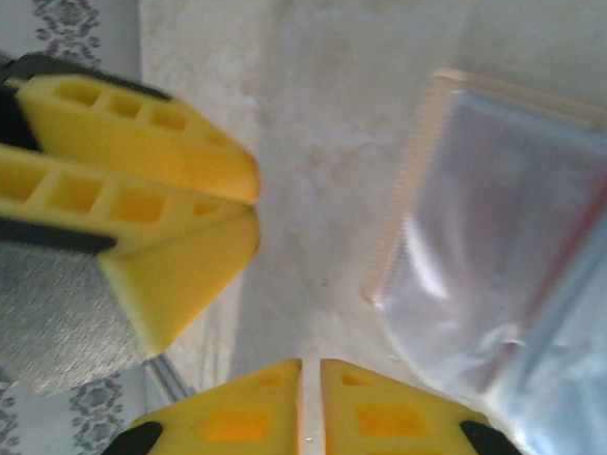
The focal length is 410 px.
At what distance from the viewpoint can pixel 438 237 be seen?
150 millimetres

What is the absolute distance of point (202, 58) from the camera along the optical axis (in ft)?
1.121

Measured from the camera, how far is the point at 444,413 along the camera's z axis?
0.217ft

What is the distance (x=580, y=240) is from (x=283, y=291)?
0.591ft

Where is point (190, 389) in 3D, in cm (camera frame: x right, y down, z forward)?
(-12.6, 18.0, 45.4)

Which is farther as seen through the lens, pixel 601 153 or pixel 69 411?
pixel 69 411

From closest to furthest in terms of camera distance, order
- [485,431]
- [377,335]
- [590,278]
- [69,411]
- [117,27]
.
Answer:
[485,431] < [590,278] < [377,335] < [117,27] < [69,411]

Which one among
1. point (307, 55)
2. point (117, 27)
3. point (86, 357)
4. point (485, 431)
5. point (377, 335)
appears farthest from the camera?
point (117, 27)

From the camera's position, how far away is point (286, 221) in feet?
0.834

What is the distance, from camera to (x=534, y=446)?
129 mm

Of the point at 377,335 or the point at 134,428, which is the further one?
the point at 377,335

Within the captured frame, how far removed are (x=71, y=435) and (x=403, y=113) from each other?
0.684 meters

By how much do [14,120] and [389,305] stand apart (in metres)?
0.143

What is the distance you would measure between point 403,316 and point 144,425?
119 millimetres

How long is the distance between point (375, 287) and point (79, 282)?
0.140 m

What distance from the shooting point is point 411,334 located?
160mm

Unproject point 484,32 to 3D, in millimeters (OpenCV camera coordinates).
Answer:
(62, -67, 137)

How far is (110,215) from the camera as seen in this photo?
0.084 meters

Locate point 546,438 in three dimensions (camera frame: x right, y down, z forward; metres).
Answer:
(0.076, 0.066, 0.126)

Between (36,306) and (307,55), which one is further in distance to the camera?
(307,55)

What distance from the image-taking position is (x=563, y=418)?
12.1cm

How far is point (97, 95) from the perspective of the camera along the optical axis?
0.115m

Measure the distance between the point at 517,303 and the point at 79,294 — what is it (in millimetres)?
125
